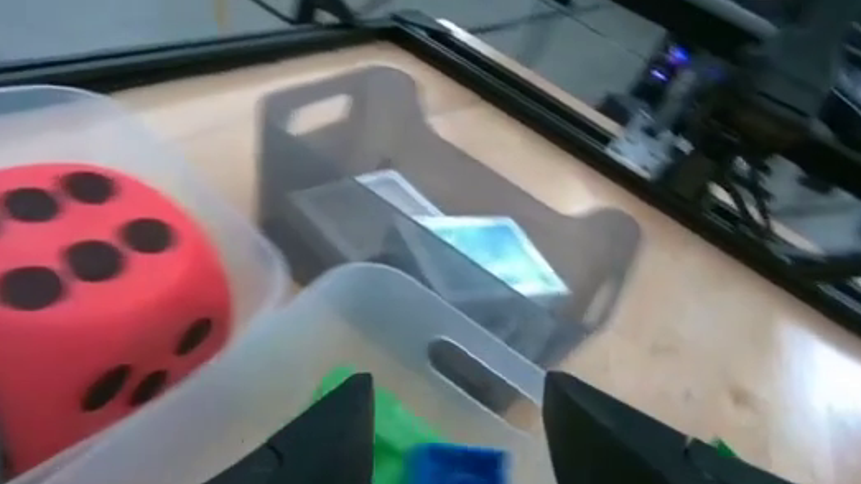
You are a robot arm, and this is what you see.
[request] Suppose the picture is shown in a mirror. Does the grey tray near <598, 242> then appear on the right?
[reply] no
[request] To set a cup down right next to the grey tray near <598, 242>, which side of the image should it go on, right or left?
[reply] right
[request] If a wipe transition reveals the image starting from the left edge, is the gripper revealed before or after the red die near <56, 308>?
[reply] after
